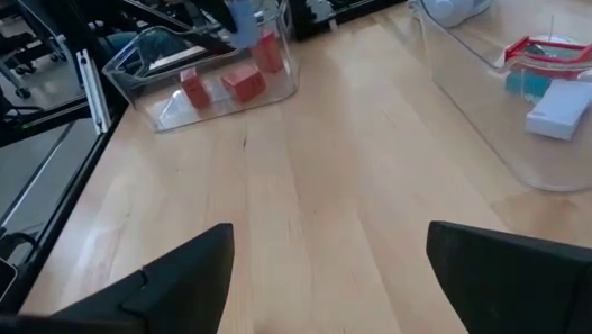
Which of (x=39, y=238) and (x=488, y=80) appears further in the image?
(x=39, y=238)

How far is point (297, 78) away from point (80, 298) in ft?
1.26

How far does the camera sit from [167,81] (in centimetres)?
51.0

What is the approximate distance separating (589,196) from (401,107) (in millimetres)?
196

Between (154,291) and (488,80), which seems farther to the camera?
(488,80)

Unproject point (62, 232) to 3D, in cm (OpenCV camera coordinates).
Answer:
(-27.0, 7.5, 42.1)

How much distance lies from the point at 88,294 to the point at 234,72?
1.054 ft

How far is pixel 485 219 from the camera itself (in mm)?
259

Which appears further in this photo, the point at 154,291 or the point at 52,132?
the point at 52,132

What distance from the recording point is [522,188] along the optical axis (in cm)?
27.0

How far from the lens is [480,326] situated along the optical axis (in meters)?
0.08

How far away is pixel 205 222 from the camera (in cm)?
35.4

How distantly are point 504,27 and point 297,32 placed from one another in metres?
0.34

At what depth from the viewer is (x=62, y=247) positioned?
1.304 feet

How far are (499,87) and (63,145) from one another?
659mm

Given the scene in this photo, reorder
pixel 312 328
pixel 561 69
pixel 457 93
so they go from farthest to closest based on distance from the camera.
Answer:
pixel 457 93
pixel 561 69
pixel 312 328

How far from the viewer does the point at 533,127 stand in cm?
30.1

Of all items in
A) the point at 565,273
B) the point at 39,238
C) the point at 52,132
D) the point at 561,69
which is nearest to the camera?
the point at 565,273

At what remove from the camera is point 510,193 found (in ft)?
0.89

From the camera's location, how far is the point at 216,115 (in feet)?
1.73

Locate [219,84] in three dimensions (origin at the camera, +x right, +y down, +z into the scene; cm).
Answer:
(-10.7, -11.5, 51.8)

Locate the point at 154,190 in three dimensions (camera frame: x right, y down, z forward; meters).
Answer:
(-0.165, 0.028, 0.426)

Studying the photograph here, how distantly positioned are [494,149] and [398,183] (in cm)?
8.8
